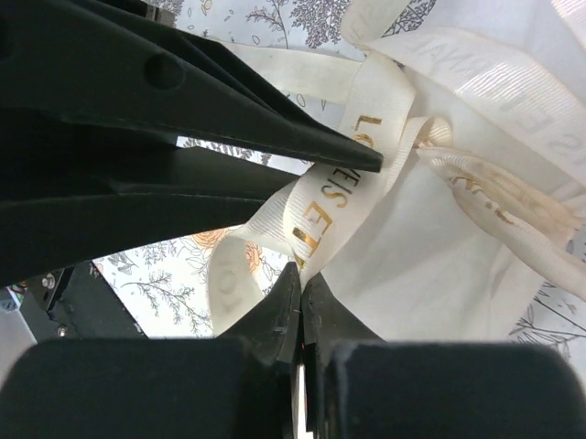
Query: How far does the surface at column 461, row 88 lie from the point of view of this shot? Measure in cm. A rough figure will do. Number only.
Result: 13
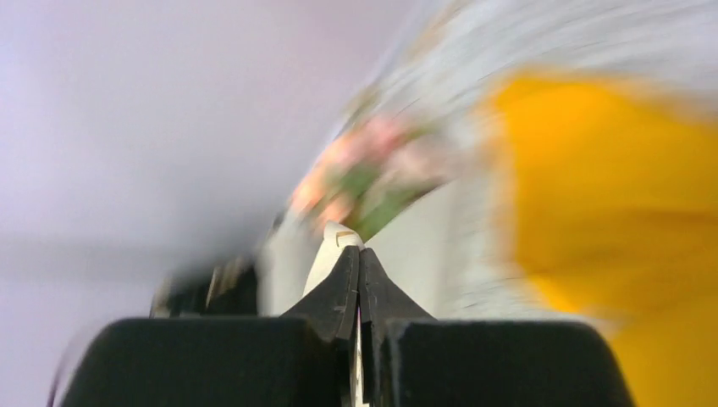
Query: How far does the surface at column 478, row 168 lie from the point of view of this shot? Measure in cm. A rough figure will do. Number only.
Result: 37
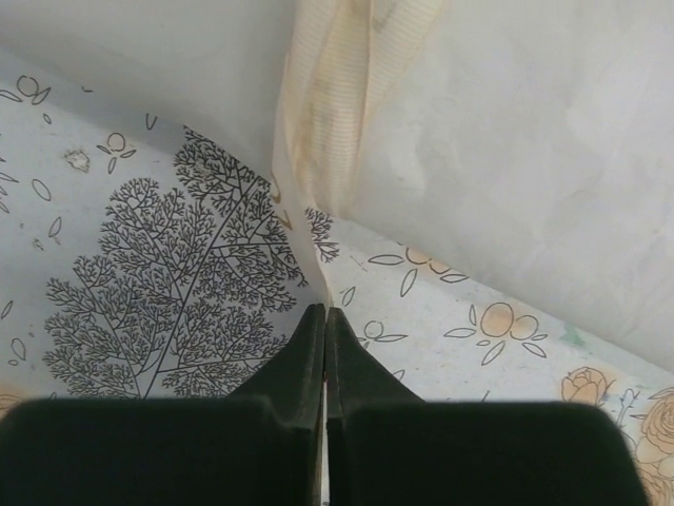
Query: How far does the surface at column 508, row 190 lie from the point of view of this shot? Measure in cm. A rough figure will do. Number only.
Result: 14
